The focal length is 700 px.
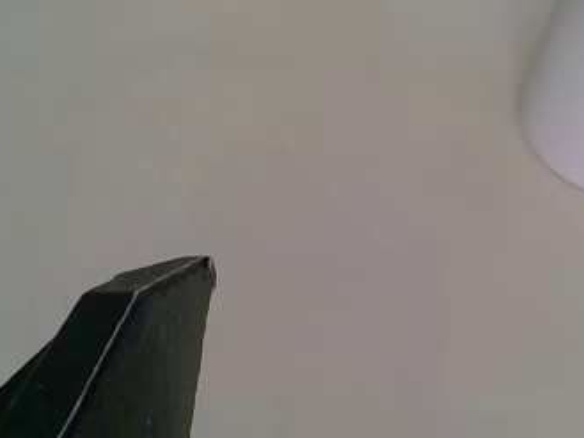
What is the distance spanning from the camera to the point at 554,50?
23.6 cm

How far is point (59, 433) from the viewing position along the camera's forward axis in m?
0.062

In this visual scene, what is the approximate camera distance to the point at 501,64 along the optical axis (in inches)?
11.35

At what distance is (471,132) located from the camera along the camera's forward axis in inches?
10.58

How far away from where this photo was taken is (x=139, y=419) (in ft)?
0.246

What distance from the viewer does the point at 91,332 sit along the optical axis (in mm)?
72

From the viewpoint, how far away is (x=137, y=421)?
75mm
